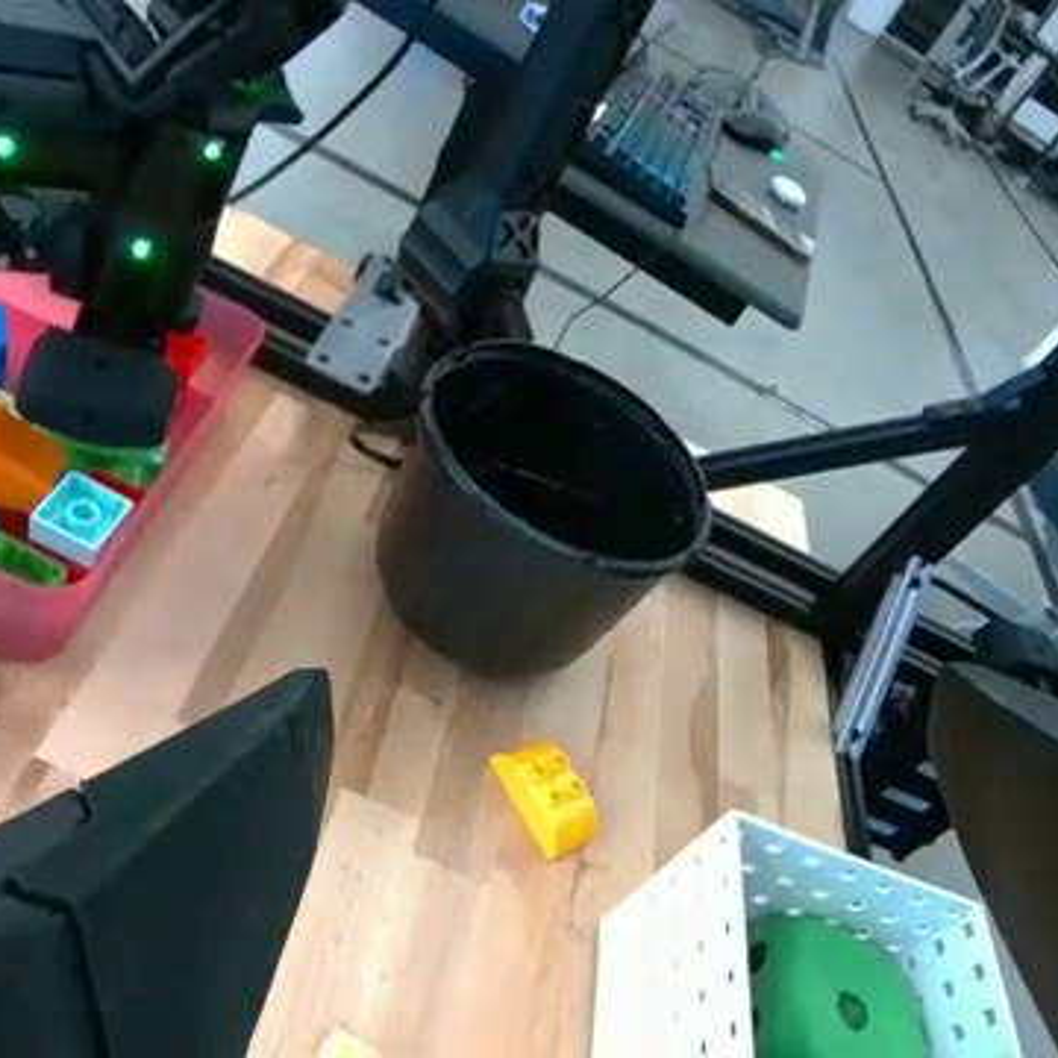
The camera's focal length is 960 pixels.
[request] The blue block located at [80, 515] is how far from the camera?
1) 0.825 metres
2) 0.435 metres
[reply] 2
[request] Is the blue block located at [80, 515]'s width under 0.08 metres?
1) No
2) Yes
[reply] 2
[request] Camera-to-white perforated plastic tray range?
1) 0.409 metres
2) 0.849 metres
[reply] 1
